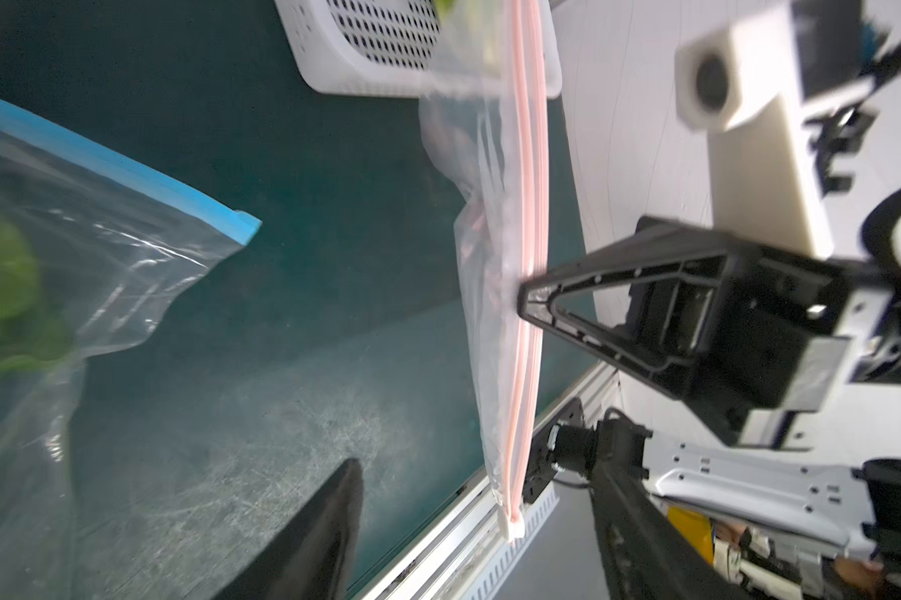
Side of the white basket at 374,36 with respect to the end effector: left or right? left
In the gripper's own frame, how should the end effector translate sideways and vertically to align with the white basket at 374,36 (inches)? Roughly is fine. left by 4 and up by 6
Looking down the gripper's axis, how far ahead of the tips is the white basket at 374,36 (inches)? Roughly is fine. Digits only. 14
